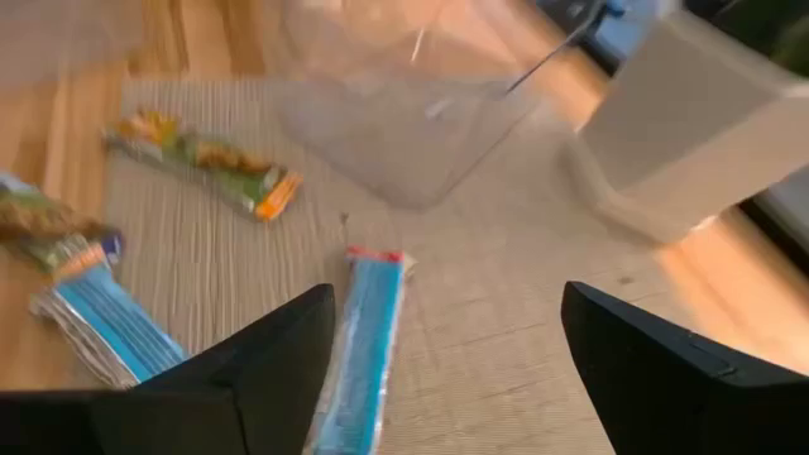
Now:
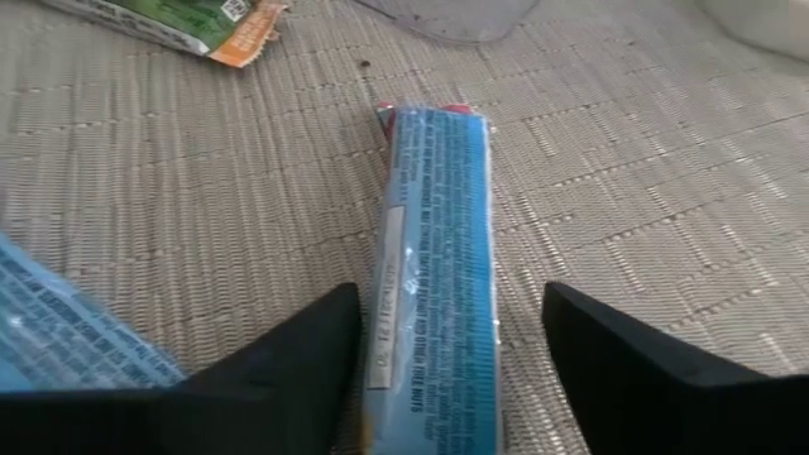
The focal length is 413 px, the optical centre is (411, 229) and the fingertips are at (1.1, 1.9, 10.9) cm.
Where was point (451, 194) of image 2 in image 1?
[374, 320]
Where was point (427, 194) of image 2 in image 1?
[361, 319]
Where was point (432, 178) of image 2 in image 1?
[366, 309]
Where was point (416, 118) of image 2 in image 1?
[365, 266]
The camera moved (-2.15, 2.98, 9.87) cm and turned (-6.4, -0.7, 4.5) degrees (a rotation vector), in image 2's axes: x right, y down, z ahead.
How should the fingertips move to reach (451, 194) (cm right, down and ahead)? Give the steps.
Same point in image 1: (374, 320)
Lens distortion: small
Corrected for the turn = (374, 320) rotated by (6.4, 0.7, -4.5) degrees = (385, 275)
Disparity in y = 275 - 194 = 81 px
Pixels from centre = 275 - 229 = 46 px
Depth = (focal length * move down - pixels from centre * move ahead) / disparity = (413 * 2.98 - 46 * 9.87) / 81 = (1230.74 - 454.02) / 81 = 776.72 / 81 = 9.6 cm
Right of the camera = (x - centre x) * depth / focal length = (451 - 411) * 9.6 / 413 = 0.9 cm
Down from the camera = (y - centre y) * depth / focal length = (194 - 229) * 9.6 / 413 = -0.8 cm
From the fingertips = (right, down, depth) - fingertips = (0.9, -0.8, 9.6) - (1.1, 1.9, 10.9) = (-0.2, -2.7, -1.3) cm
Between the fingers? no
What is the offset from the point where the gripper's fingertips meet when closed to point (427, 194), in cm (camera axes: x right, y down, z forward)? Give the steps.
Same point in image 1: (361, 319)
Lens distortion: small
Corrected for the turn = (361, 319) rotated by (6.4, 0.7, -4.5) degrees = (372, 275)
Disparity in y = 275 - 194 = 81 px
Pixels from centre = 275 - 229 = 46 px
Depth = (focal length * move down - pixels from centre * move ahead) / disparity = (413 * 2.98 - 46 * 9.87) / 81 = (1230.74 - 454.02) / 81 = 776.72 / 81 = 9.6 cm
Right of the camera = (x - centre x) * depth / focal length = (427 - 411) * 9.6 / 413 = 0.4 cm
Down from the camera = (y - centre y) * depth / focal length = (194 - 229) * 9.6 / 413 = -0.8 cm
From the fingertips = (right, down, depth) - fingertips = (0.4, -0.8, 9.6) - (1.1, 1.9, 10.9) = (-0.7, -2.7, -1.3) cm
Between the fingers? no
